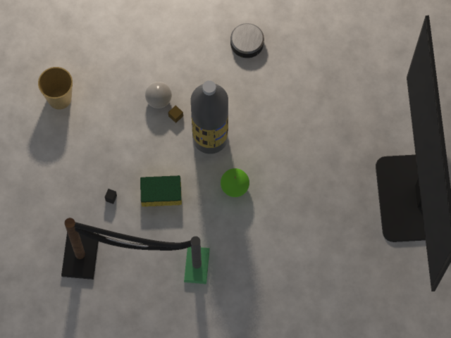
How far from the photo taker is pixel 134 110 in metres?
3.42

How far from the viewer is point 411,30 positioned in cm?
350.2

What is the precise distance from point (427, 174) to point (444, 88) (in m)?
0.42

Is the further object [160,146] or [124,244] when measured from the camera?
[160,146]

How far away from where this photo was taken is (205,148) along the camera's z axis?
335.5 centimetres

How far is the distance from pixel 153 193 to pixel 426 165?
664mm

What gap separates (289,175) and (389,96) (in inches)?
13.01

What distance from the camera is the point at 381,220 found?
3.31 m

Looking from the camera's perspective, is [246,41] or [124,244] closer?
[124,244]

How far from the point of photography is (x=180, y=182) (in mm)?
3324

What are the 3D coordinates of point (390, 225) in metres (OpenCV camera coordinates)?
(0.399, 0.137, 3.308)

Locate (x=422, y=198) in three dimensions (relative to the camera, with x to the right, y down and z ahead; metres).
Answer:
(0.458, 0.070, 3.187)

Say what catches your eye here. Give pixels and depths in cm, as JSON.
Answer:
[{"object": "can", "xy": [246, 40], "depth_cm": 345.2}, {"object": "bottle", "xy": [209, 117], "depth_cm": 316.6}]

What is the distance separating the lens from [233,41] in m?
3.45

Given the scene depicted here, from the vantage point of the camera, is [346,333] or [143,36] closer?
[346,333]

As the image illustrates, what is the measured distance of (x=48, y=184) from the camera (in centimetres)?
335.4

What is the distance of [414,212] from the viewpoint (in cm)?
332.0

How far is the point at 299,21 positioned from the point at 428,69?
0.59m
